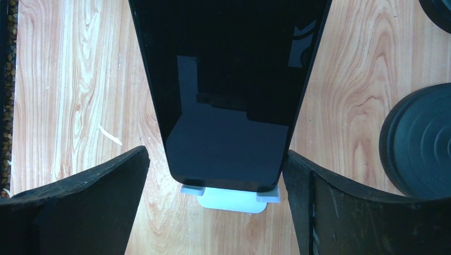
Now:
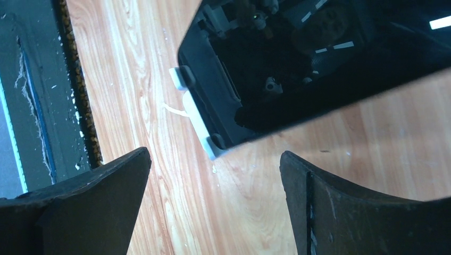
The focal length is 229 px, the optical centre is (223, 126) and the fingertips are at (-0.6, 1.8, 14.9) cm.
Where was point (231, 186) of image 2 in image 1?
[144, 219]
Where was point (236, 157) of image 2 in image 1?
[156, 194]
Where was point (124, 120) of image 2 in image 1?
[51, 128]
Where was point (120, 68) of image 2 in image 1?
[63, 76]
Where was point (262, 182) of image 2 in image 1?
[173, 222]
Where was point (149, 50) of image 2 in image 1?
[99, 69]
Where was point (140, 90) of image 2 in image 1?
[77, 104]
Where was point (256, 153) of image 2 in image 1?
[174, 196]
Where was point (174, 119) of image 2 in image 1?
[105, 142]
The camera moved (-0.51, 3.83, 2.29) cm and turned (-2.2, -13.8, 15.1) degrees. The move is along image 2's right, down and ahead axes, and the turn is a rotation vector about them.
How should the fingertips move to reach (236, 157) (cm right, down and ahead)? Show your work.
Same point in image 1: (156, 194)
Lens distortion: small
With the camera's turn undone = (156, 194) rotated by (2.2, 13.8, -15.1) degrees = (231, 190)
Disparity in y = 190 - 157 = 33 px
Pixels from centre = 190 - 126 = 64 px
Depth = (focal length * move down - pixels from centre * move ahead) / disparity = (229 * 3.83 - 64 * 2.29) / 33 = (877.07 - 146.56) / 33 = 730.51 / 33 = 22.1 cm
Right of the camera = (x - centre x) * depth / focal length = (236 - 223) * 22.1 / 229 = 1.3 cm
Down from the camera = (y - centre y) * depth / focal length = (157 - 126) * 22.1 / 229 = 3.0 cm
From the fingertips = (right, down, depth) - fingertips = (1.3, 3.0, 22.1) - (-0.6, 1.8, 14.9) = (1.9, 1.2, 7.2) cm
If I closed now, would that point be between the fingertips? no
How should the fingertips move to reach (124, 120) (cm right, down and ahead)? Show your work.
Same point in image 1: (51, 128)
Lens distortion: small
With the camera's turn undone = (51, 128) rotated by (2.2, 13.8, -15.1) degrees = (129, 152)
Disparity in y = 152 - 120 = 32 px
Pixels from centre = 152 - 126 = 26 px
Depth = (focal length * move down - pixels from centre * move ahead) / disparity = (229 * 3.83 - 26 * 2.29) / 32 = (877.07 - 59.54) / 32 = 817.53 / 32 = 25.5 cm
Right of the camera = (x - centre x) * depth / focal length = (124 - 223) * 25.5 / 229 = -11.0 cm
Down from the camera = (y - centre y) * depth / focal length = (120 - 126) * 25.5 / 229 = -0.7 cm
From the fingertips = (right, down, depth) - fingertips = (-11.0, -0.7, 25.5) - (-0.6, 1.8, 14.9) = (-10.4, -2.5, 10.6) cm
If I closed now, would that point be between the fingertips? no
